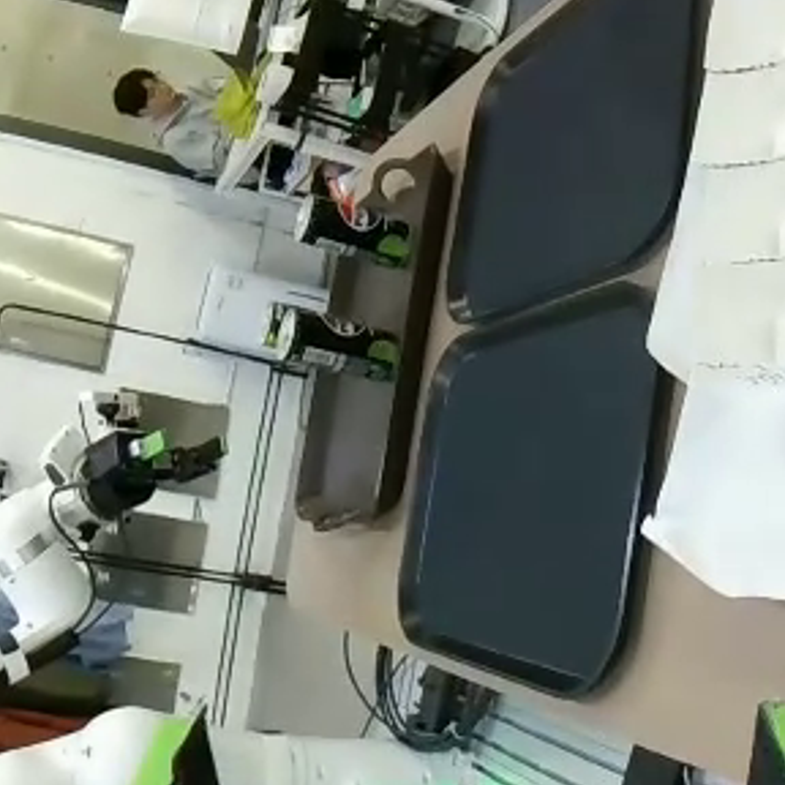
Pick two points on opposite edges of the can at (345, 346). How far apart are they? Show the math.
True size ~ 12.8 cm
Endpoints: (272, 328), (396, 359)
Size in pixels = sqrt((396 - 272)**2 + (359 - 328)**2) = 128 px
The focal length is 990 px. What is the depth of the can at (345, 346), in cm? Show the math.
Distance = focal length * true size / size in pixels = 990 * 12.8 / 128 = 99.0 cm
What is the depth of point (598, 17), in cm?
73.7
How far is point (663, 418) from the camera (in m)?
0.57
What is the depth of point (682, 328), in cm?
49.2
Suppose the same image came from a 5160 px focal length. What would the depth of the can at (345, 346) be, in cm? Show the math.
Distance = focal length * true size / size in pixels = 5160 * 12.8 / 128 = 516.0 cm
